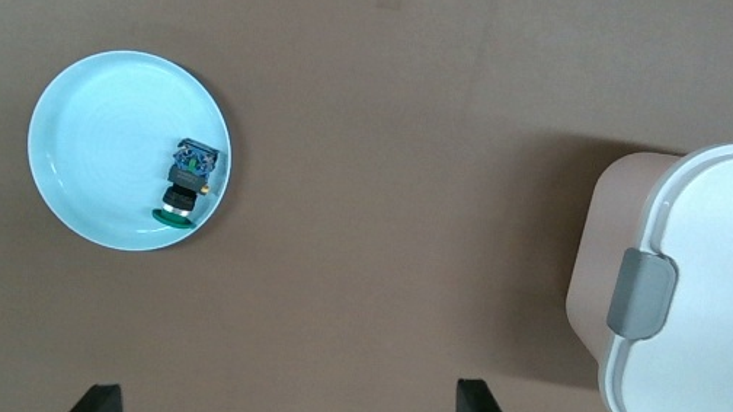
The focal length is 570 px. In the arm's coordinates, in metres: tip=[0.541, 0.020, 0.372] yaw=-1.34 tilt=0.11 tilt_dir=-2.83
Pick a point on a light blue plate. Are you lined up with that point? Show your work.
Light blue plate: at (112, 117)
Going straight down, the gripper lands at: (313, 165)
Gap right in the image ≈ -0.184 m
Gap up in the image ≈ 0.051 m
Image right, in the arm's axes = (cos(yaw), sin(yaw)) = (cos(-1.34), sin(-1.34)) = (0.229, -0.973)
Image up, in the arm's axes = (-sin(yaw), cos(yaw)) = (0.973, 0.229)
Move = gap right * image right + gap up * image up = -0.184 * (0.229, -0.973) + 0.051 * (0.973, 0.229) = (0.007, 0.191) m
New position = tip + move = (0.541, 0.020) + (0.007, 0.191) = (0.548, 0.211) m
Length of the move = sqrt(0.007^2 + 0.191^2) = 0.191 m
Lined up (within 0.02 m)? 0.191 >= 0.02, so no
